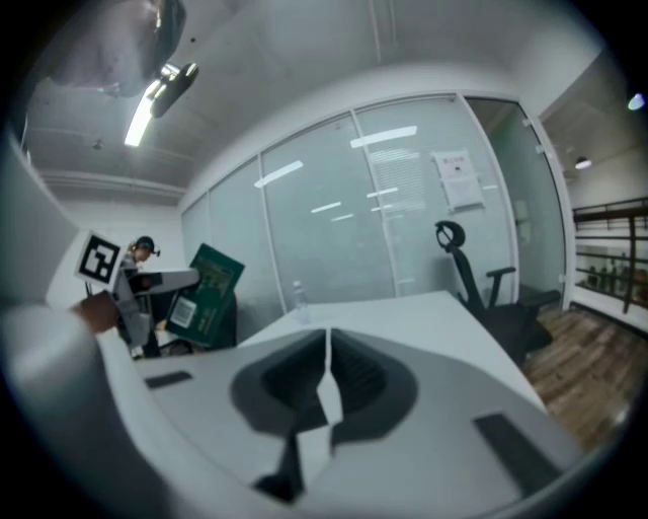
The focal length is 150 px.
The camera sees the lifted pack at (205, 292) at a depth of 19.6 centimeters.
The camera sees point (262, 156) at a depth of 145.1 centimeters.
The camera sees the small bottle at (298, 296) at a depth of 76.8 centimeters.
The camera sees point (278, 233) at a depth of 143.5 centimeters.
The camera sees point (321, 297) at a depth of 133.8 centimeters.
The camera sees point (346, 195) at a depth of 119.3 centimeters.
